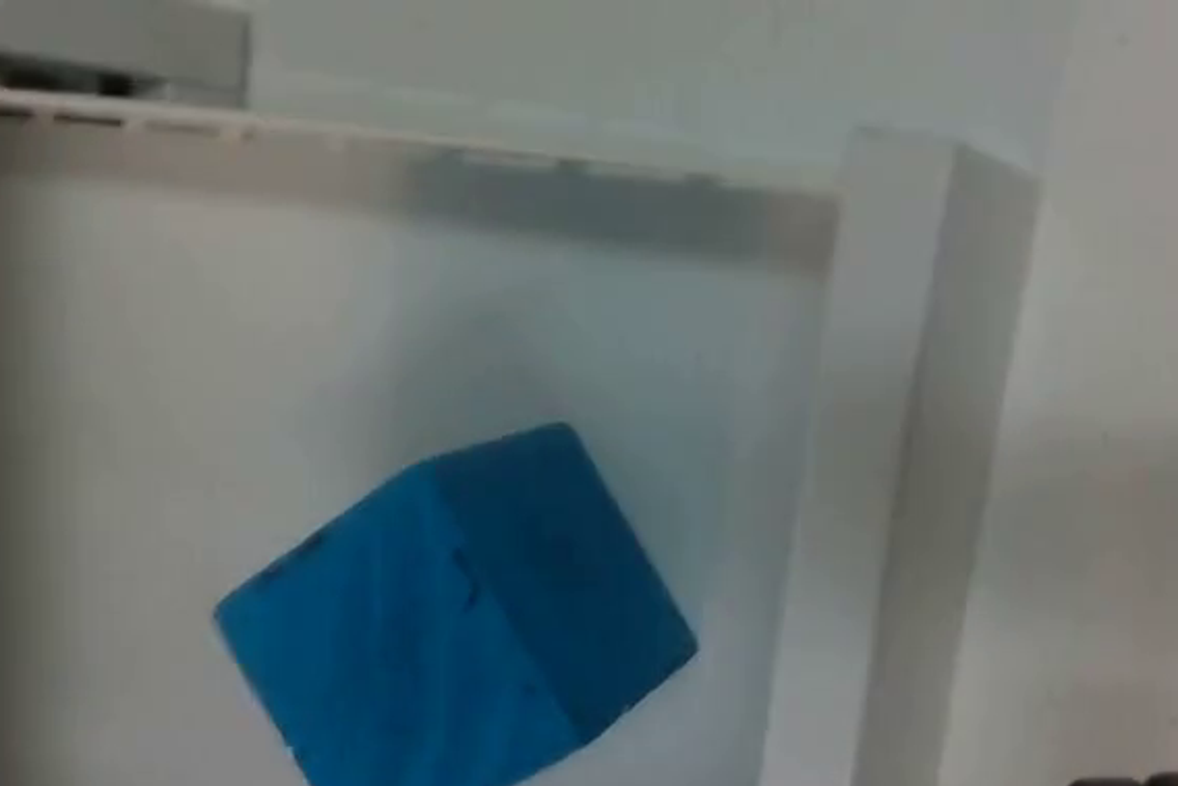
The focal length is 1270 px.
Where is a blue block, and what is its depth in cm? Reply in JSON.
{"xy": [455, 633], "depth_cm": 19.2}
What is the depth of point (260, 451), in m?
0.276
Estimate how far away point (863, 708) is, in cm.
16.0
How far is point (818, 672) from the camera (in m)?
0.162
